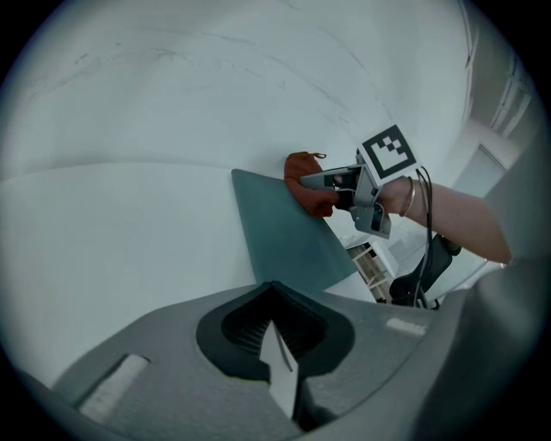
From the camera, how far is the cloth at pixel (298, 165)? [centimetres] Number only.
=> 24.3
Please determine how far apart the cloth at pixel (298, 165) and point (236, 188) are. [centimetres] Number only.
=> 13.0
Can you tell if the notebook at pixel (284, 228) is more than 40 centimetres away from the camera? Reply YES or NO.
=> NO
What's the depth of point (344, 276) in this frame? [centimetres] Number only.
=> 17.1
Which one's further back, point (169, 196) or point (349, 270)?
=> point (349, 270)
